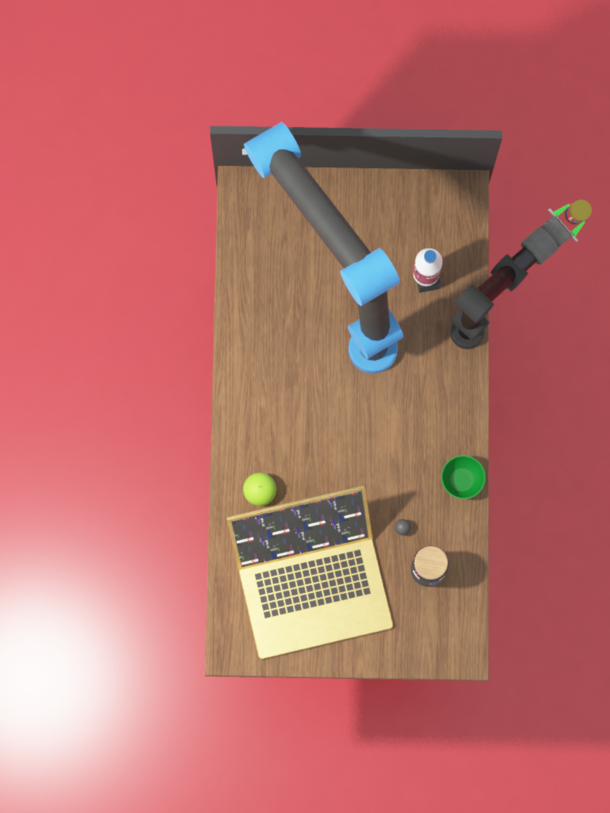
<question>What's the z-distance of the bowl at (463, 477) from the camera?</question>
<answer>17.4 ft</answer>
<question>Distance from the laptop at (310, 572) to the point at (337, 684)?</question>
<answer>3.1 ft</answer>
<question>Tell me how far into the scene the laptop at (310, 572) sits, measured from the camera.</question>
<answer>17.3 ft</answer>
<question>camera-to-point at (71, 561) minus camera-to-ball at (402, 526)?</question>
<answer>3.0 ft</answer>
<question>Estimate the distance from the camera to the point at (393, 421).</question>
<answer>17.5 ft</answer>
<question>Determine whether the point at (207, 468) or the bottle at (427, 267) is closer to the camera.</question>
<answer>the bottle at (427, 267)</answer>
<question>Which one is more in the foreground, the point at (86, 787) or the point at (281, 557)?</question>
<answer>the point at (281, 557)</answer>
